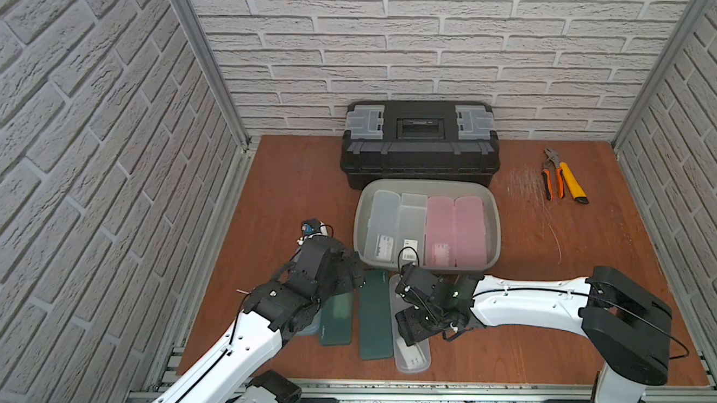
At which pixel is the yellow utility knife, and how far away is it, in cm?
(579, 195), 109.1 cm
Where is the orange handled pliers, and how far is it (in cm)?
(553, 159), 118.4 cm
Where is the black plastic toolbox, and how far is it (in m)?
(389, 140), 0.987 m
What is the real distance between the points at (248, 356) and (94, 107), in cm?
51.6
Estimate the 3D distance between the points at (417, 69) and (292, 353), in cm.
76.4
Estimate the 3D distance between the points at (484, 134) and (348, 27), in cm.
43.4
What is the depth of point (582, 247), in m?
1.005
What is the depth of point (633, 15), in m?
0.956
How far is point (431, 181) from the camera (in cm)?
105.1
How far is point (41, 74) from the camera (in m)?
0.572
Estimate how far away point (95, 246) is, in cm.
68.4
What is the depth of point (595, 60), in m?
1.050
